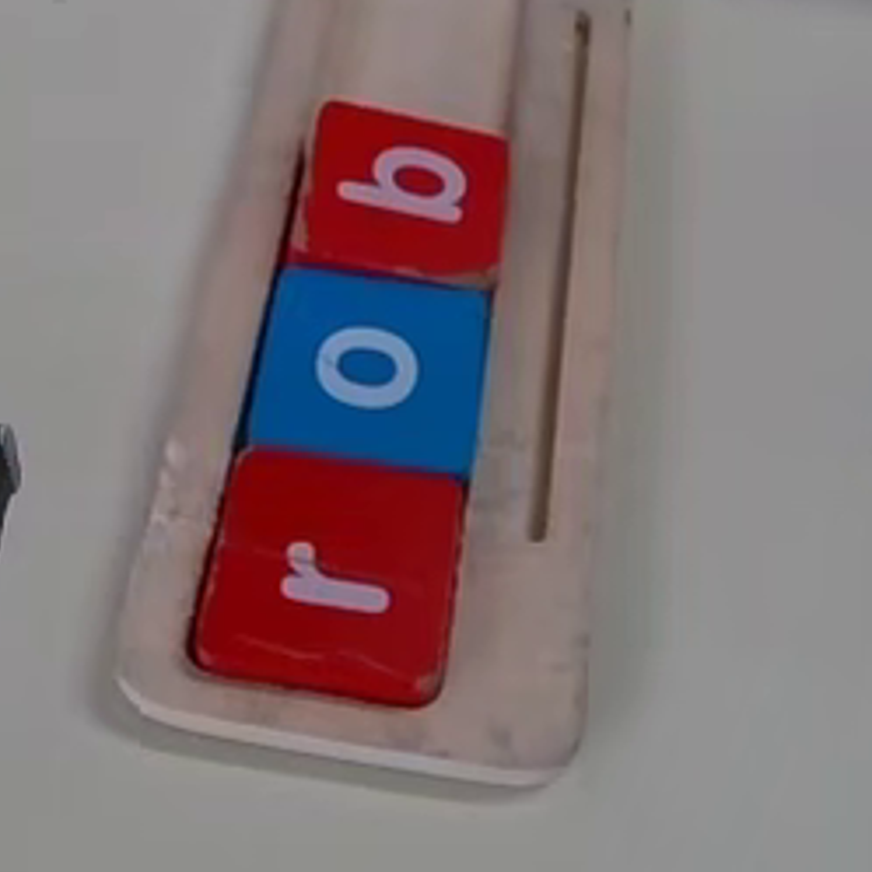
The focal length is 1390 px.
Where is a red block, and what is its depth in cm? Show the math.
Pixel: (330, 593)
Edges: (210, 558), (452, 597)
Span in pixels = √((452 - 210)² + (597 - 558)²) = 245 px
Physical span ≈ 3.1 cm
Distance = focal length · physical span / span in pixels = 1390 · 3.1 / 245 = 17.6 cm
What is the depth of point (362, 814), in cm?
16.8
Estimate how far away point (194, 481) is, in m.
0.187
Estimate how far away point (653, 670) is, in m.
0.182
